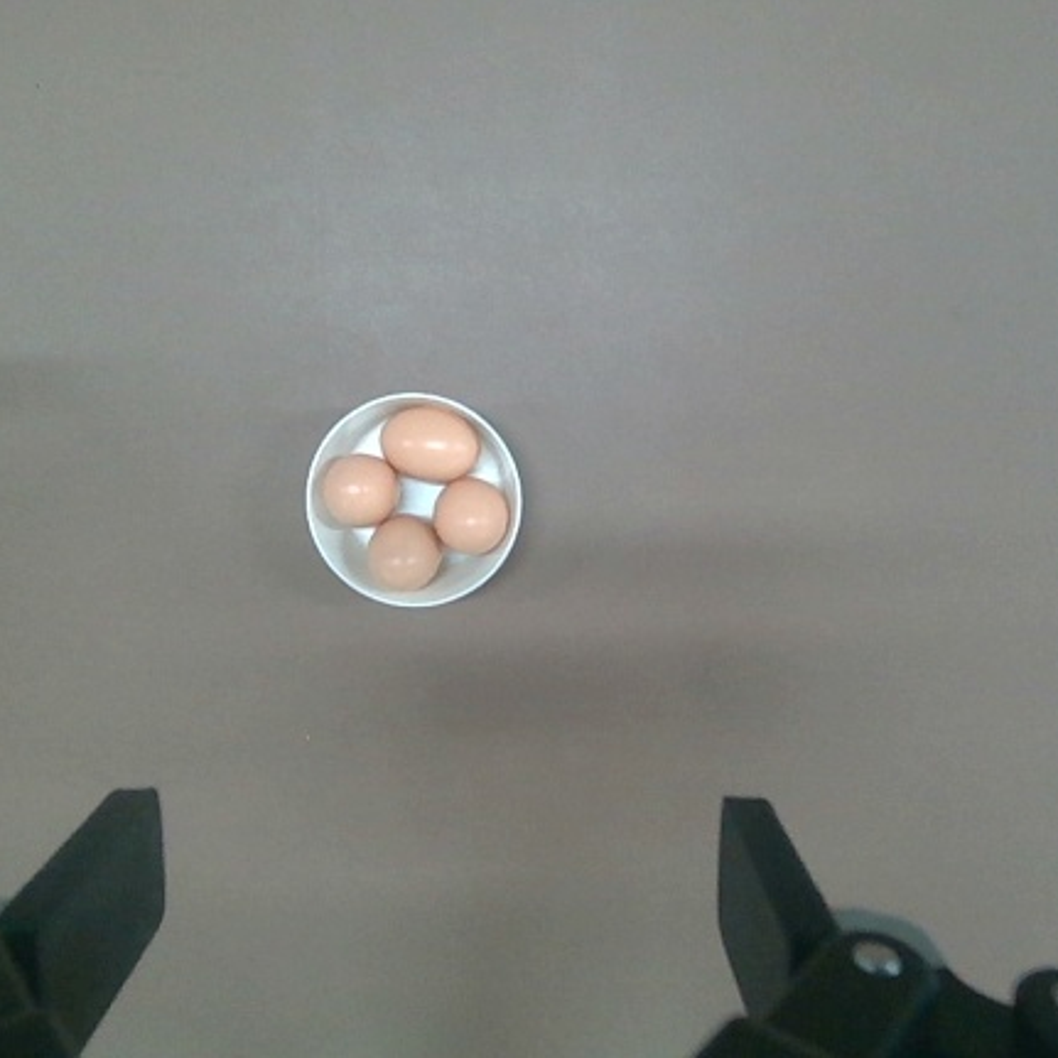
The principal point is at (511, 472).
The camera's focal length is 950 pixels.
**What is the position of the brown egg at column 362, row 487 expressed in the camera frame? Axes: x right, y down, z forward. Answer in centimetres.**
[-8.2, 0.8, 52.1]

